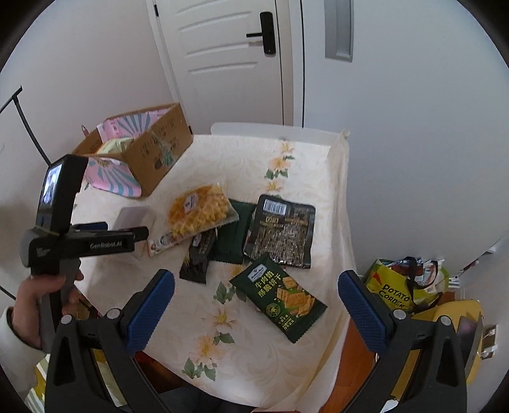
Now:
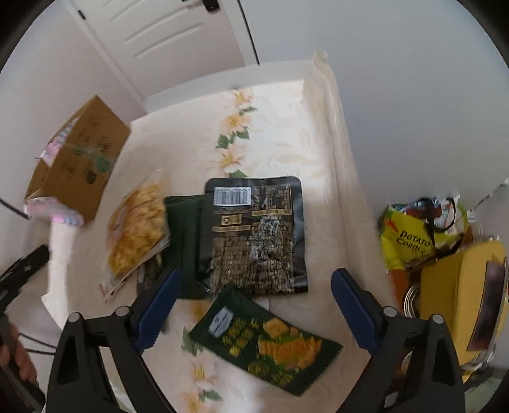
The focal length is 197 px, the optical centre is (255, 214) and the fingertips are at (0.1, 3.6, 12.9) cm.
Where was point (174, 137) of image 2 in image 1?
[234, 160]
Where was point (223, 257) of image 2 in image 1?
[263, 239]
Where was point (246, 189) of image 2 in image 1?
[283, 205]
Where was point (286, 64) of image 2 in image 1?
[321, 133]
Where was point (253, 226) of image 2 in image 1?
[284, 225]
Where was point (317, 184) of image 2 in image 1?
[324, 213]
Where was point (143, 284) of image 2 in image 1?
[197, 247]
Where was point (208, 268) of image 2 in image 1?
[253, 243]
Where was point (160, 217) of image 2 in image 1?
[227, 205]
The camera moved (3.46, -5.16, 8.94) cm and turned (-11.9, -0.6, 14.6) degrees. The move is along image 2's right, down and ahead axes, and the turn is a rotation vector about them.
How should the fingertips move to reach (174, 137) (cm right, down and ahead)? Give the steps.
Match in image 1: (234, 160)
Lens distortion: too large to triangulate
Depth by eye ≈ 20.9 cm
Right of the camera ≈ -9.7 cm
Down from the camera ≈ -9.3 cm
Offset = (right, down, depth) − fingertips = (-9.7, -9.3, 20.9) − (0.1, 3.6, 12.9) = (-9.8, -12.9, 8.0) cm
Between the fingers? no
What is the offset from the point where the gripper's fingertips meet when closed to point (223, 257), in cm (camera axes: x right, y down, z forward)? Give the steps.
Match in image 1: (263, 239)
Lens distortion: small
Without the rotation = (263, 239) rotated by (11.9, 0.6, -14.6) degrees = (266, 195)
Disparity in y = 195 − 257 = -62 px
Pixels from centre = 195 − 214 = -19 px
Depth = (focal length × move down − pixels from centre × move ahead) ÷ disparity = (197 × (-5.16) − (-19) × 8.94) ÷ (-62) = (-1016.52 − (-169.86)) ÷ (-62) = -846.66 ÷ (-62) = 13.7 cm
Right of the camera = (x − centre x) × depth ÷ focal length = (223 − 255) × 13.7 ÷ 197 = -2.2 cm
Down from the camera = (y − centre y) × depth ÷ focal length = (257 − 214) × 13.7 ÷ 197 = 3.0 cm
Offset = (right, down, depth) − fingertips = (-2.2, 3.0, 13.7) − (0.1, 3.6, 12.9) = (-2.3, -0.6, 0.8) cm
Between the fingers? maybe
